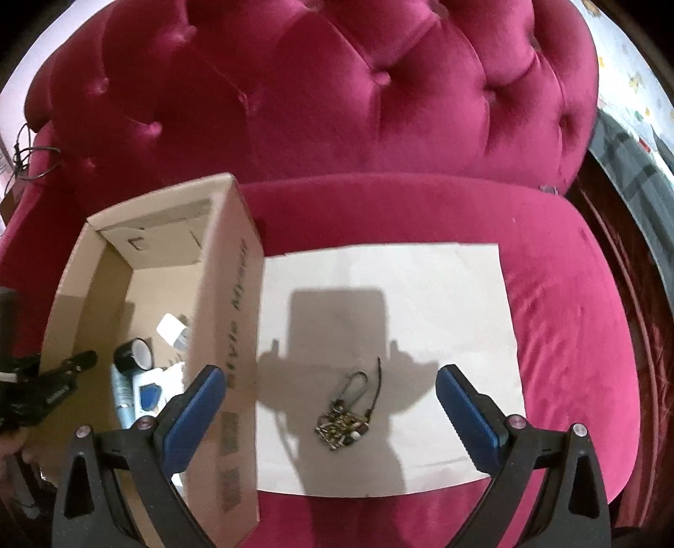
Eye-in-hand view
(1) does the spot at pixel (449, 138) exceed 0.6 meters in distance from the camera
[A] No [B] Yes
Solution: A
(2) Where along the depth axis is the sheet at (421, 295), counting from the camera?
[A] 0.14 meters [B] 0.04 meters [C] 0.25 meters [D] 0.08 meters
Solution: C
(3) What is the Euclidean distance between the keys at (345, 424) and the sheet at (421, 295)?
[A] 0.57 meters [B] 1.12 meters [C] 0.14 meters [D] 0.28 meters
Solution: C
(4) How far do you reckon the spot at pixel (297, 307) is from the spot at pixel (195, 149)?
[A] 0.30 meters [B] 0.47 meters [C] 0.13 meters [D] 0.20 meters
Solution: A
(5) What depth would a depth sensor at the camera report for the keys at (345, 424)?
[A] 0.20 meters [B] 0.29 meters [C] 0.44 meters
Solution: A
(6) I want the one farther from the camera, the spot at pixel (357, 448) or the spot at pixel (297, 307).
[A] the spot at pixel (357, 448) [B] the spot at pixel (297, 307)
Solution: B
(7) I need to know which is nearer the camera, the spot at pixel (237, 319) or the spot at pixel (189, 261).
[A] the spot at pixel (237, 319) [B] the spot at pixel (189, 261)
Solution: A
